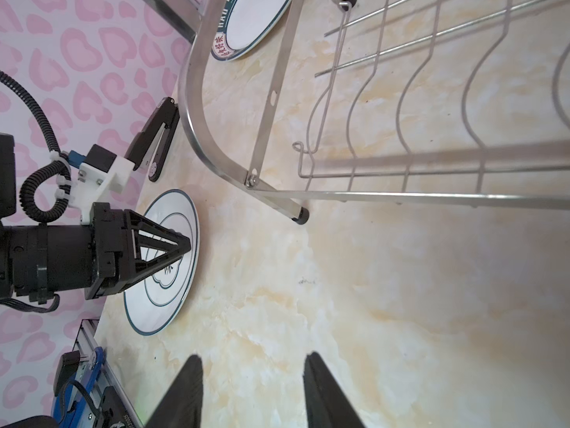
Query: depth check: the spot at (70, 59) vs the spot at (468, 155), which is farther
Result: the spot at (70, 59)
Query: Estimate depth: the spot at (408, 203). Use millimetres.
Result: 210 mm
Query: Which of the spot at (62, 85) and the spot at (439, 46) is at the front, depth-wise?
Result: the spot at (439, 46)
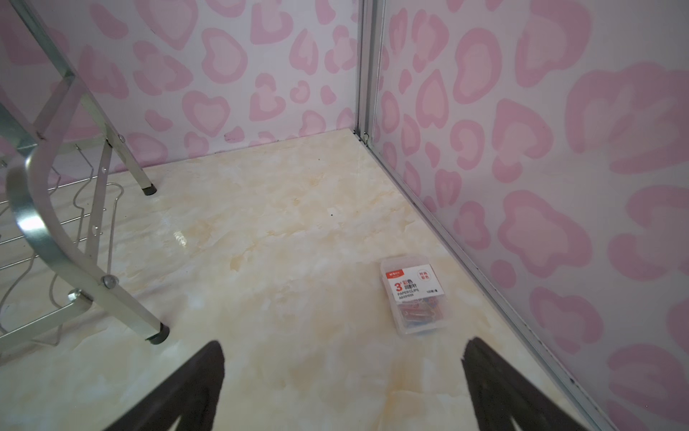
Query: depth check: the spot at (577, 82) vs the spot at (324, 203), which is farther
Result: the spot at (324, 203)
Query: Estimate depth: the spot at (304, 124). Use millimetres.
Result: 499 mm
Query: Which of the spot at (184, 274) and the spot at (596, 276) is at the front, depth-wise?
Result: the spot at (596, 276)
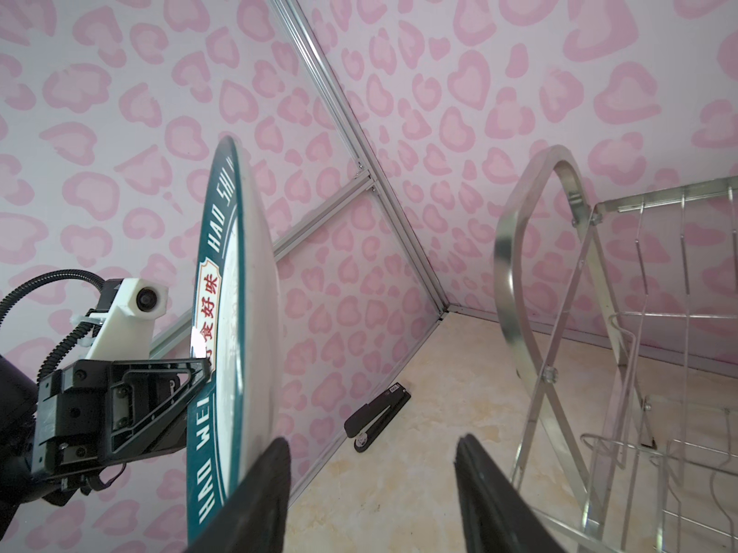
Query: depth check: the spot at (394, 77) vs the spot at (453, 318), which is farther
Result: the spot at (453, 318)
Query: Estimate depth: the spot at (212, 254). Use millimetres.
Result: 221 mm
Query: Which of the spot at (407, 479) and the spot at (300, 68) is at the front, depth-wise?
Result: the spot at (407, 479)
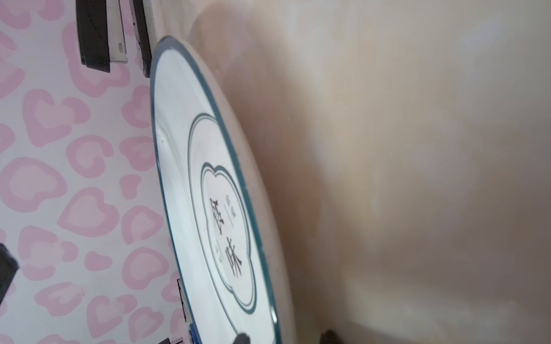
Query: depth check: the spot at (83, 25) vs the spot at (88, 77), which is farther
Result: the spot at (88, 77)
Query: Estimate depth: the spot at (1, 66). Use millimetres.
Result: 364 mm
Query: Which of the spot at (98, 0) and the spot at (113, 315) is at the front, depth-wise?
Result: the spot at (98, 0)
